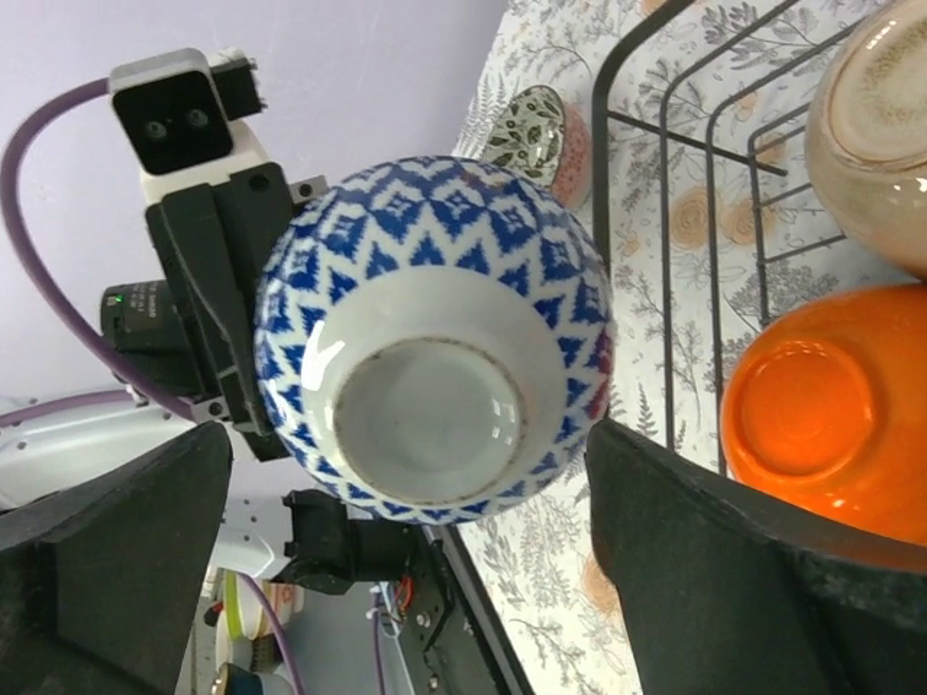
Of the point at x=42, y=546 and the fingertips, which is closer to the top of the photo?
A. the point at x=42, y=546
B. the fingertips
B
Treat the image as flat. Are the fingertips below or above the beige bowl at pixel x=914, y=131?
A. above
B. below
B
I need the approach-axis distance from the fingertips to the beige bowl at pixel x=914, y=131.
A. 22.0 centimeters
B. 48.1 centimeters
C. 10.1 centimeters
C
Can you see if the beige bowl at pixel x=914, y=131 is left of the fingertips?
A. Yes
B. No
B
